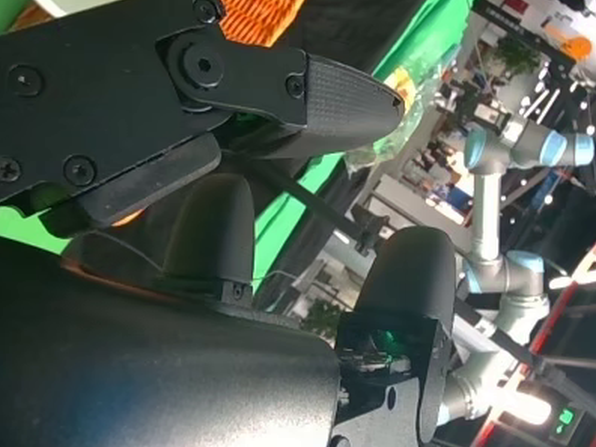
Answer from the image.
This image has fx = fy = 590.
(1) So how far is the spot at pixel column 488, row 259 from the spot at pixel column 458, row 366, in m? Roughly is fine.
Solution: 0.37 meters
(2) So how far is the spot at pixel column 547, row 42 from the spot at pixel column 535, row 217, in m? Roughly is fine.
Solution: 3.27 meters
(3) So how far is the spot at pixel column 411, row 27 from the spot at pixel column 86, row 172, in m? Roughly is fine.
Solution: 1.08 meters
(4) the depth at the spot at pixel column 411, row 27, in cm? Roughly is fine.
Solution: 106 centimeters
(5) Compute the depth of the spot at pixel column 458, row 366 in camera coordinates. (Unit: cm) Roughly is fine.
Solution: 183 centimeters
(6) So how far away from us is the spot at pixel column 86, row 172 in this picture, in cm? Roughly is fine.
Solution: 8 centimeters
